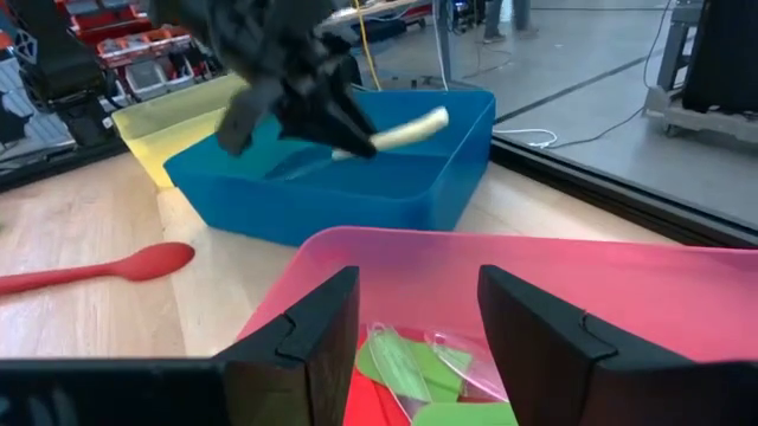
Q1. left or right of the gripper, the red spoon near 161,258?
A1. That's left.

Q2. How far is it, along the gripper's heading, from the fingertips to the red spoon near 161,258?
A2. The red spoon near 161,258: 7.9 in.

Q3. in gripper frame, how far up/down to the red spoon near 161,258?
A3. Move the gripper 3.8 in down.

